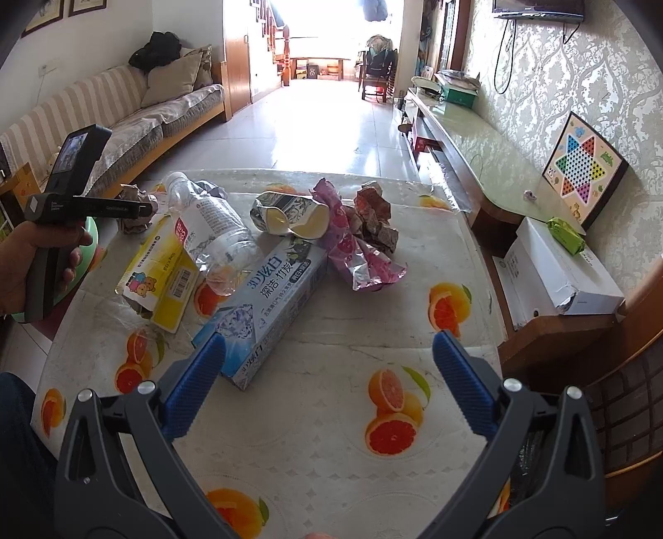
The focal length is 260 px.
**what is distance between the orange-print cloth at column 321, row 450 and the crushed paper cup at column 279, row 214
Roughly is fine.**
~21 cm

